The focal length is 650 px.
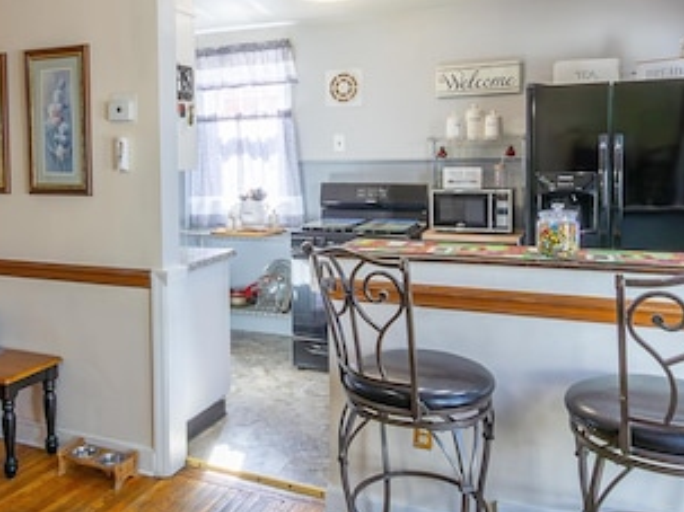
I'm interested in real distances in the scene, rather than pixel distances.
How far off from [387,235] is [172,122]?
6.55ft

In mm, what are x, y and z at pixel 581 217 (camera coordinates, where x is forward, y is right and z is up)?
(3853, 1317, 235)

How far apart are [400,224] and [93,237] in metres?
2.35

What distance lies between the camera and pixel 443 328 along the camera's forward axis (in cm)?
243

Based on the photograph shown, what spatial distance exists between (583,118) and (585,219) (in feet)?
1.87

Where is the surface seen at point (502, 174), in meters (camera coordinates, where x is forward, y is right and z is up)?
(4.64, 1.08, 0.58)

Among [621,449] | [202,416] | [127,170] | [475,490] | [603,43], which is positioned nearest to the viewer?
[621,449]

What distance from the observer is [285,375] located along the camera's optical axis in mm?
4256

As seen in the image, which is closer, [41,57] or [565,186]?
[41,57]

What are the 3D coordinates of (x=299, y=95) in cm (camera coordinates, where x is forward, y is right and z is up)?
(505, -35, 127)

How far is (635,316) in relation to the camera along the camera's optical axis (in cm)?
214

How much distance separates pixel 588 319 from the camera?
226 centimetres

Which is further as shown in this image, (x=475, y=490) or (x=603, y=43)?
(x=603, y=43)

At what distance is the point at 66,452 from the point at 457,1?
3.63 m

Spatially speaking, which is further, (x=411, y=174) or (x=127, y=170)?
(x=411, y=174)

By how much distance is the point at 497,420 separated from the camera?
2413 mm

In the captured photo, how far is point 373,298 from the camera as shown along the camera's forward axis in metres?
2.43

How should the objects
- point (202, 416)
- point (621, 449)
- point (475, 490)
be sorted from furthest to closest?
point (202, 416)
point (475, 490)
point (621, 449)

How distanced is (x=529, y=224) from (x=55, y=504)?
3.00 metres

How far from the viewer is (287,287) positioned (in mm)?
5026

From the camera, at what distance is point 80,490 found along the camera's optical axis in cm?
276

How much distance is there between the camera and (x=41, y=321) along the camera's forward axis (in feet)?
10.1

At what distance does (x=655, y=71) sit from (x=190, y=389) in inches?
124
